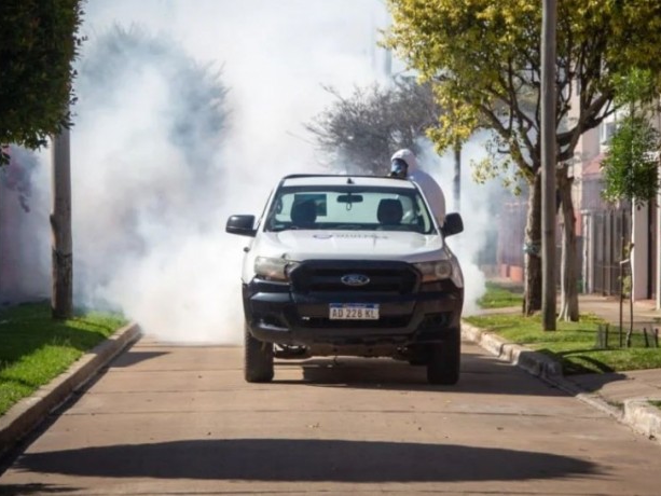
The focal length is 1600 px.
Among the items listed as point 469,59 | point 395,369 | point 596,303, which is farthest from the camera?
point 596,303

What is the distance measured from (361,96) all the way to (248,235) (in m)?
42.1

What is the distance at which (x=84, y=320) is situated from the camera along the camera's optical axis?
22304 mm

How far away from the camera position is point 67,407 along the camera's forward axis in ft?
44.8

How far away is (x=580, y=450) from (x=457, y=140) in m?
15.9

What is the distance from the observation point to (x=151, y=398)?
14072 millimetres

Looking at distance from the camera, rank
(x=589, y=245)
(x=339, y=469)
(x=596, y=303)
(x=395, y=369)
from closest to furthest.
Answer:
(x=339, y=469) → (x=395, y=369) → (x=596, y=303) → (x=589, y=245)

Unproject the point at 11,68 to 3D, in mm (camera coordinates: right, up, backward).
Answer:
(-2526, 1421, -12743)

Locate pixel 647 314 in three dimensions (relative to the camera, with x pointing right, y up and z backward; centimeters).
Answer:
(544, -114, -2748)

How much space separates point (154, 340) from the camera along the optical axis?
22.3m

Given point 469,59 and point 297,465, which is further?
point 469,59

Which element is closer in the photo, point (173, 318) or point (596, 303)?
point (173, 318)

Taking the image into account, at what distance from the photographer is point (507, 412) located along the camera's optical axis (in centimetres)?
1306

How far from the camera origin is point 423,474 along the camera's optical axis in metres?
9.52

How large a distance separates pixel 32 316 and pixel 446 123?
7.40 metres

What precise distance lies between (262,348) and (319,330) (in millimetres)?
794

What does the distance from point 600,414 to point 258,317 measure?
136 inches

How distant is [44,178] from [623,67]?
75.4 feet

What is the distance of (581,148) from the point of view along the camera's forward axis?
1881 inches

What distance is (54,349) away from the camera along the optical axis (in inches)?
677

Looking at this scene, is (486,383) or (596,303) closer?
(486,383)

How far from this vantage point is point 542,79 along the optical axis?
71.3ft

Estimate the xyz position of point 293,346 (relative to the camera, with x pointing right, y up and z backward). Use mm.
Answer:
(-347, -934, -15202)
